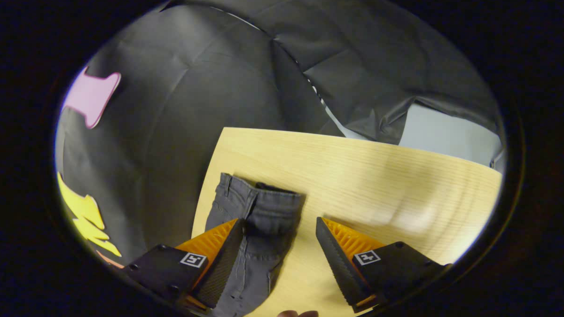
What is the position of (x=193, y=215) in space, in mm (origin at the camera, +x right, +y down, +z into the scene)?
(-285, 210, 397)

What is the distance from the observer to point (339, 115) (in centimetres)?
75.1

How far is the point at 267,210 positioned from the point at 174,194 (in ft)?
1.105

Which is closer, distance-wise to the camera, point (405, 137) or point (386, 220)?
point (386, 220)

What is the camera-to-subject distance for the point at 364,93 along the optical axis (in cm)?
59.2

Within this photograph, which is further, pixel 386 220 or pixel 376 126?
pixel 376 126

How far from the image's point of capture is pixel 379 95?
57.4 centimetres

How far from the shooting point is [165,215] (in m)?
0.320

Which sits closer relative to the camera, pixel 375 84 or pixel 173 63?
pixel 173 63

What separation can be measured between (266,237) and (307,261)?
0.221 feet

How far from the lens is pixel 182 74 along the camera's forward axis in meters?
0.280

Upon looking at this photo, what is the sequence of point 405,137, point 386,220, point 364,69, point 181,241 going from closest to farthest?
point 386,220
point 181,241
point 364,69
point 405,137

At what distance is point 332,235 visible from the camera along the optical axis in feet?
0.340

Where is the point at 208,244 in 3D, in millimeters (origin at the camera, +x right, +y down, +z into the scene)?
(-54, 73, 85)

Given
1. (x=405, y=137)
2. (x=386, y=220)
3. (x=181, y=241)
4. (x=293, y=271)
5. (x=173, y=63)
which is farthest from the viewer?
(x=405, y=137)

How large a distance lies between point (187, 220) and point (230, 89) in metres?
0.488

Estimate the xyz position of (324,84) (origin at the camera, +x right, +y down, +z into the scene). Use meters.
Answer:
(0.192, -0.376, 0.581)

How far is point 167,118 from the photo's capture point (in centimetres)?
28.1

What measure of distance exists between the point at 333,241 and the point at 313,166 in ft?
0.384

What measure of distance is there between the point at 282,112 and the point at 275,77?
0.498 feet

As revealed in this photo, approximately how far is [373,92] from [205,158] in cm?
77.7

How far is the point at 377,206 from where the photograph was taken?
12.6cm

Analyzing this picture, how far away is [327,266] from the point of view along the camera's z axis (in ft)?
0.433
